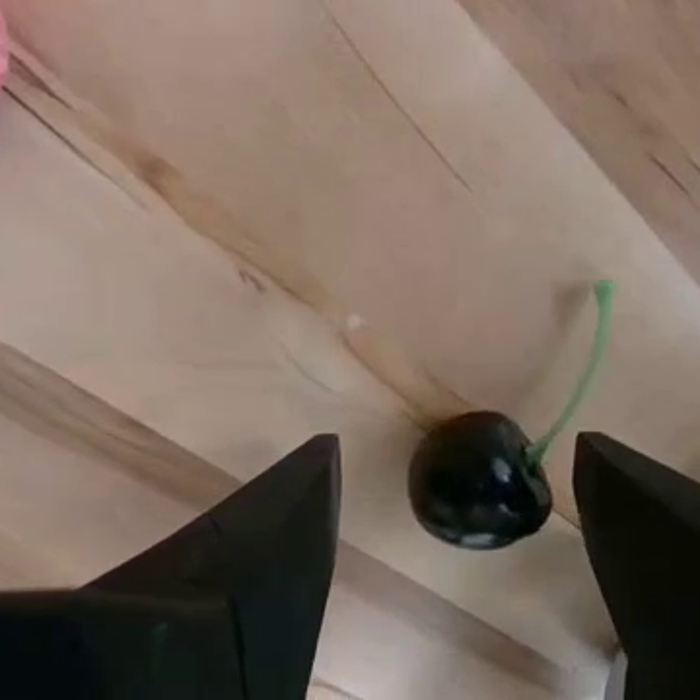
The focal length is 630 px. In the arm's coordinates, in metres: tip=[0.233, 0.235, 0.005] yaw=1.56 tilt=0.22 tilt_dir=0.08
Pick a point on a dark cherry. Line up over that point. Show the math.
Dark cherry: pixel (483, 479)
Going straight down, the gripper lands at: (463, 436)
Offset right in the image ~ 0.003 m
Offset up in the image ~ -0.006 m
Image right, in the arm's axes = (cos(yaw), sin(yaw)) = (cos(1.56), sin(1.56)) = (0.011, 1.000)
Image up, in the arm's axes = (-sin(yaw), cos(yaw)) = (-1.000, 0.011)
Move = offset right * image right + offset up * image up = 0.003 * (0.011, 1.000) + (-0.006) * (-1.000, 0.011) = (0.006, 0.003) m
New position = tip + move = (0.233, 0.235) + (0.006, 0.003) = (0.239, 0.238) m
Length of the move = sqrt(0.006**2 + 0.003**2) = 0.007 m
Lined up before the move (within 0.02 m)? 0.007 < 0.02, so yes
